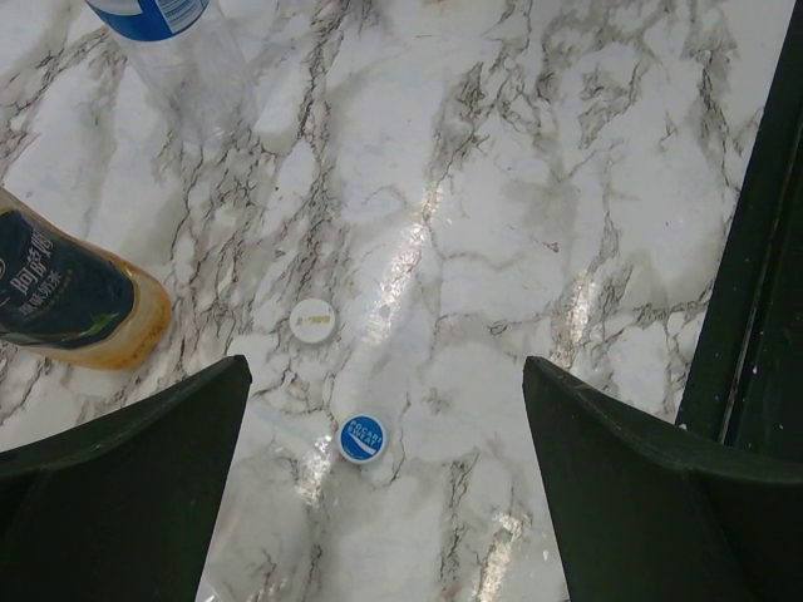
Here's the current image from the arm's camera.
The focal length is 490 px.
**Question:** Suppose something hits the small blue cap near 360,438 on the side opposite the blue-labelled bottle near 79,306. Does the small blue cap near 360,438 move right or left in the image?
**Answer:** Left

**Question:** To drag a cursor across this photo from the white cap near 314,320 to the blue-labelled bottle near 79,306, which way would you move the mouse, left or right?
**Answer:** Left

